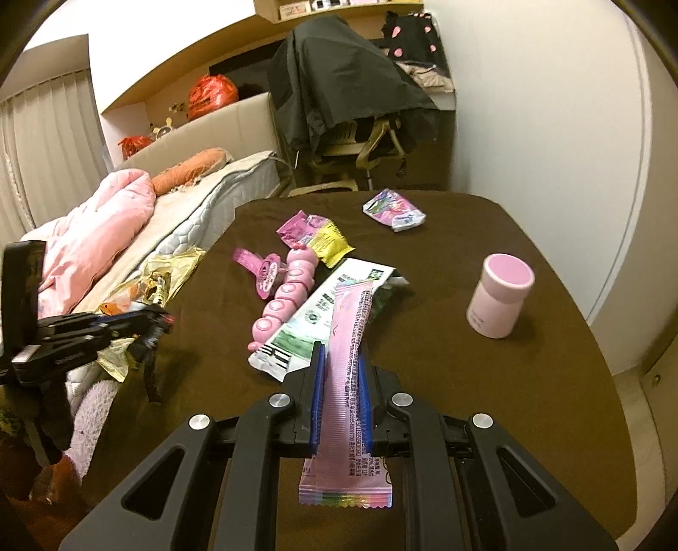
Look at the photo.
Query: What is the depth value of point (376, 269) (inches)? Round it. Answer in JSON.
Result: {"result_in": 10}
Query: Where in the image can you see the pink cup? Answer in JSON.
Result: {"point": [499, 294]}
